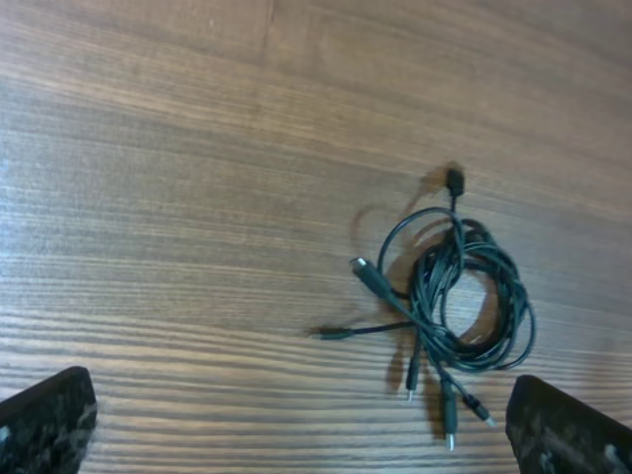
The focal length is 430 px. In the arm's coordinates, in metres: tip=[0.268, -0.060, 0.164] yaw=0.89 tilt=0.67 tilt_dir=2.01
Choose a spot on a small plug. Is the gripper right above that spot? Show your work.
Small plug: pixel (449, 398)
Where the gripper would land: (210, 332)
Error right in the image ≈ 0.166 m
Error up in the image ≈ -0.049 m
Image right, in the arm's axes = (cos(yaw), sin(yaw)) = (cos(0.89), sin(0.89)) = (0.629, 0.777)
Image up, in the arm's axes = (-sin(yaw), cos(yaw)) = (-0.777, 0.629)
Move = error right × image right + error up × image up = 0.166 × (0.629, 0.777) + (-0.049) × (-0.777, 0.629) = (0.142, 0.098) m
Target = tip + move = (0.268, -0.060) + (0.142, 0.098) = (0.410, 0.038) m
Length of the move = √(0.142² + 0.098²) = 0.173 m
Lined up (within 0.02 m)? 0.173 ≥ 0.02, so no
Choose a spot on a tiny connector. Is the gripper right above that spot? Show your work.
Tiny connector: pixel (366, 272)
Where the gripper would land: (210, 332)
Error right in the image ≈ 0.082 m
Error up in the image ≈ 0.035 m
Image right, in the arm's axes = (cos(yaw), sin(yaw)) = (cos(0.89), sin(0.89)) = (0.629, 0.777)
Image up, in the arm's axes = (-sin(yaw), cos(yaw)) = (-0.777, 0.629)
Move = error right × image right + error up × image up = 0.082 × (0.629, 0.777) + 0.035 × (-0.777, 0.629) = (0.024, 0.086) m
Target = tip + move = (0.268, -0.060) + (0.024, 0.086) = (0.292, 0.026) m
Length of the move = √(0.024² + 0.086²) = 0.089 m
Lined up (within 0.02 m)? 0.089 ≥ 0.02, so no
